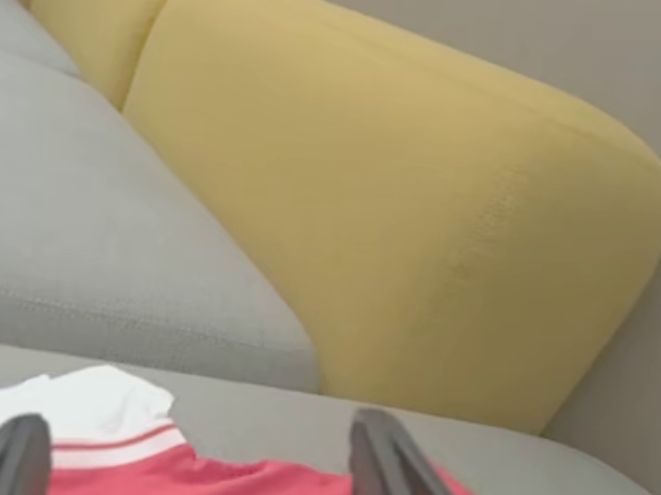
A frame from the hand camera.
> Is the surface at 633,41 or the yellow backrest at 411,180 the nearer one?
The yellow backrest at 411,180.
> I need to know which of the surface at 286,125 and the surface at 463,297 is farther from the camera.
The surface at 286,125.
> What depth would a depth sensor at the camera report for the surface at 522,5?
Approx. 49.1 inches.
